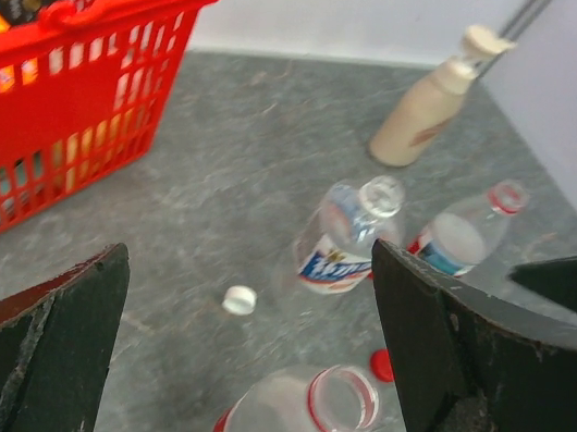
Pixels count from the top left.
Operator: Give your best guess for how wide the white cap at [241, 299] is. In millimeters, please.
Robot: 32 millimeters
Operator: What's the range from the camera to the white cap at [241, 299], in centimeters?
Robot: 41.5 centimeters
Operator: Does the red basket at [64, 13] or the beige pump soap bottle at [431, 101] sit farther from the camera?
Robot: The beige pump soap bottle
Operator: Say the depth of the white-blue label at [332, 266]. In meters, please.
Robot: 0.344 meters
